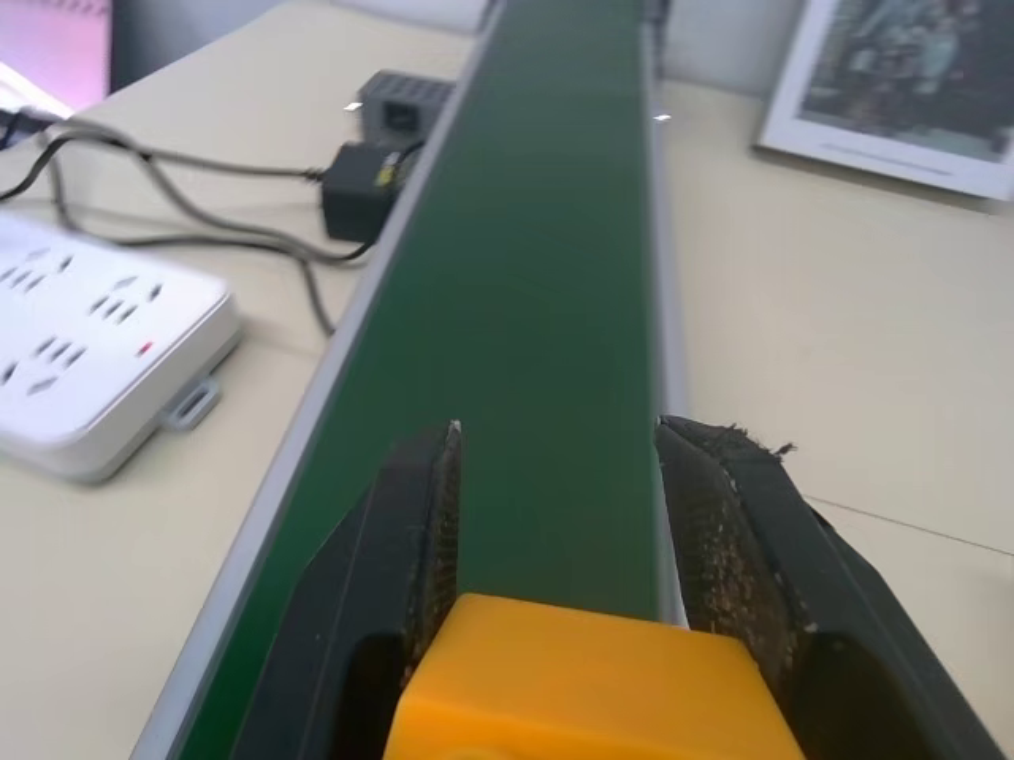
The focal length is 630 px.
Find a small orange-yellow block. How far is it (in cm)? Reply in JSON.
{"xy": [583, 684], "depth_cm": 5.9}
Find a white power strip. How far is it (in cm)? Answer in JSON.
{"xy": [87, 372], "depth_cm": 22.4}
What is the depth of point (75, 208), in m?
0.335
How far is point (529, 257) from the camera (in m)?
0.228
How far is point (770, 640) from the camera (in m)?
0.063
